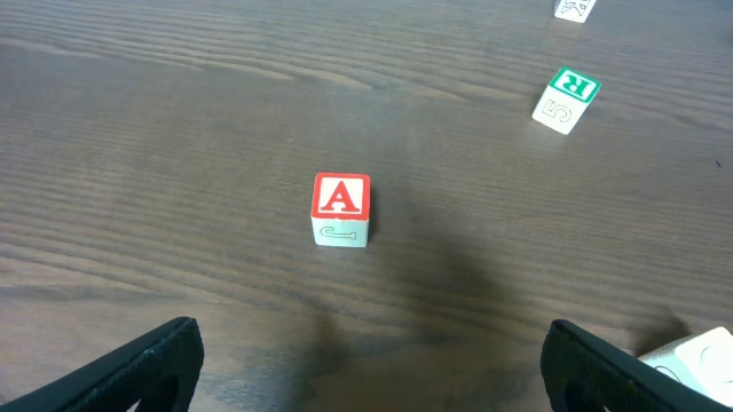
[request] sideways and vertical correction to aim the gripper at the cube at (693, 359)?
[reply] right 14.2 centimeters / down 5.8 centimeters
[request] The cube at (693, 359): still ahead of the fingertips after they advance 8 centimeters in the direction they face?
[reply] no
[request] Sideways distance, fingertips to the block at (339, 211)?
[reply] left 1.5 centimeters
